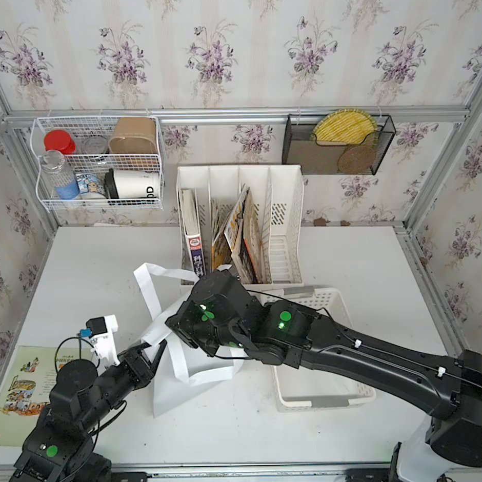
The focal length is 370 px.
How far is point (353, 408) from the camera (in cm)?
84.8
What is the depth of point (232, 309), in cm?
50.2
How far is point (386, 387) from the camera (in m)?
0.463
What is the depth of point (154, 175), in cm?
95.7
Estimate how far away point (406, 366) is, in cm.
44.6
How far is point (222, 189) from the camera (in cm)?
102.6
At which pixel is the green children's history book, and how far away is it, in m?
(15, 407), 0.854 m
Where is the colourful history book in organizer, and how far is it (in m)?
(250, 256), 0.946 m
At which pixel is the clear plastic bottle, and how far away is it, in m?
(60, 179), 0.928 m
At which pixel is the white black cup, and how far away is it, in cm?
(118, 184), 93.8 cm
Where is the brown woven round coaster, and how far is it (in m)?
(352, 159), 0.987 m
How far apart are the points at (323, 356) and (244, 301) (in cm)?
12.4
